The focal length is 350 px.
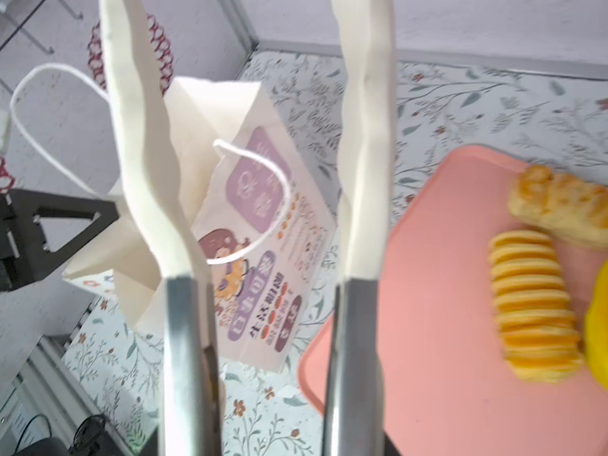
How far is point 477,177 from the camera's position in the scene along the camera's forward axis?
482 mm

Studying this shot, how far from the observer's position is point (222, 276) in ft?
1.03

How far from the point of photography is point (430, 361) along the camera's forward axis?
1.362 feet

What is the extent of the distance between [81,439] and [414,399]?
1.568 feet

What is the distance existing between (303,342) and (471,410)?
197mm

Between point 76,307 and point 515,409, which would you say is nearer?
point 515,409

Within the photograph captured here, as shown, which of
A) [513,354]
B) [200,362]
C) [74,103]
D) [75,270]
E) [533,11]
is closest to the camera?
[200,362]

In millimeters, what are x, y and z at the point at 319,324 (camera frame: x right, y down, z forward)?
(18, 119, 477)

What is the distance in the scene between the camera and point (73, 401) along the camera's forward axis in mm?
549

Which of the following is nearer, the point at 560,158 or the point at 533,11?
the point at 560,158

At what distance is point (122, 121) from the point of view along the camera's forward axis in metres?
0.07

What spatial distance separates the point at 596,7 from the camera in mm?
471

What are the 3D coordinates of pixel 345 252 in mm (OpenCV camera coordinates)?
(7, 4, 67)

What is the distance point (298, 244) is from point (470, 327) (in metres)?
0.21

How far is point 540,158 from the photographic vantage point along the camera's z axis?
18.62 inches

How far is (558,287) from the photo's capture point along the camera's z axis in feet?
1.25

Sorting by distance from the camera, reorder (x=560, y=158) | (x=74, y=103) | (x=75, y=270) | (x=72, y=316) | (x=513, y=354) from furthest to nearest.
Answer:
(x=72, y=316)
(x=74, y=103)
(x=560, y=158)
(x=513, y=354)
(x=75, y=270)

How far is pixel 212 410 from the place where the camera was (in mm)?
63

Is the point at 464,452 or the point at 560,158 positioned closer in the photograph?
the point at 464,452

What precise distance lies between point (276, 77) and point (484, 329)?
55.7 cm

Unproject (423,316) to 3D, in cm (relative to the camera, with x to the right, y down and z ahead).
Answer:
(13.9, 9.7, 43.6)

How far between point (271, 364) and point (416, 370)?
0.17 m

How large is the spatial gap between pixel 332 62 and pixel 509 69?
0.949 ft
